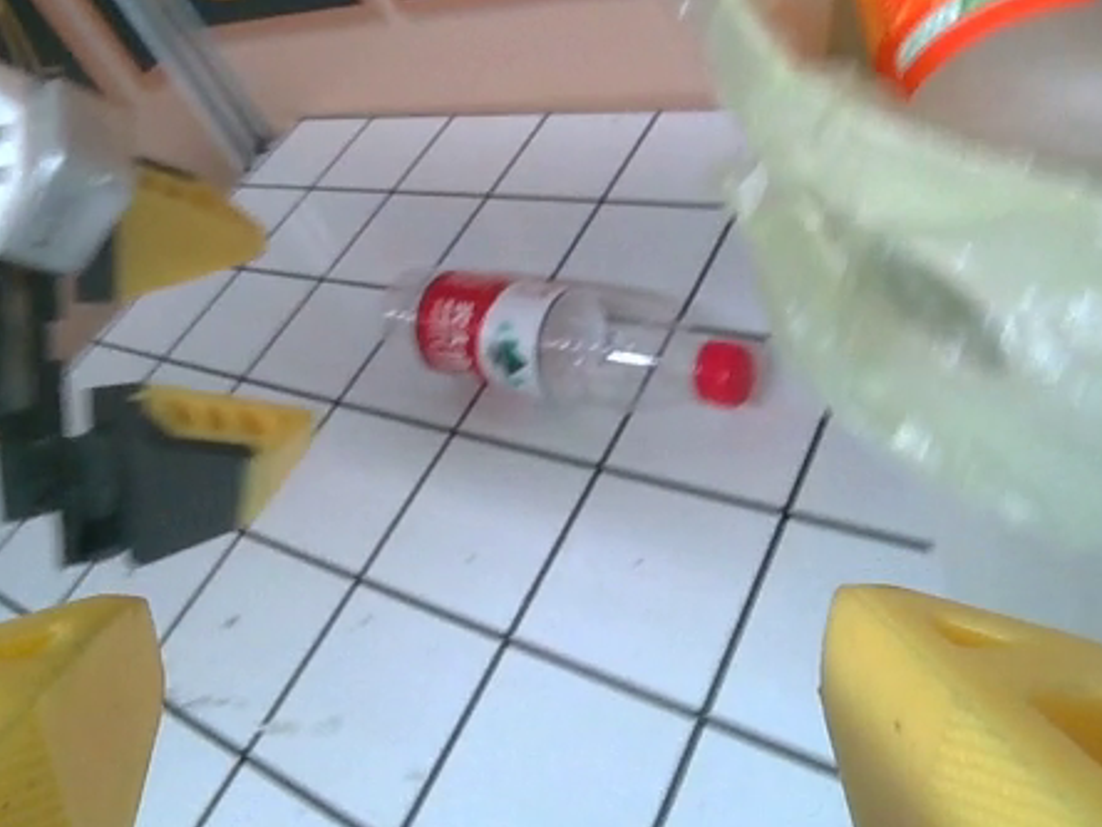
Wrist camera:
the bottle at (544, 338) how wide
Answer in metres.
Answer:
about 0.062 metres
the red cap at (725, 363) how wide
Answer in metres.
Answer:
about 0.032 metres
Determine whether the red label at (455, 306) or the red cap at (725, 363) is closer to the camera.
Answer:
the red cap
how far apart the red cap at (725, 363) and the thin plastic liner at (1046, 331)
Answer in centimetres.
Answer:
about 33.7 centimetres
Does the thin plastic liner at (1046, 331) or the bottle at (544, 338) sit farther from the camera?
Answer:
the bottle
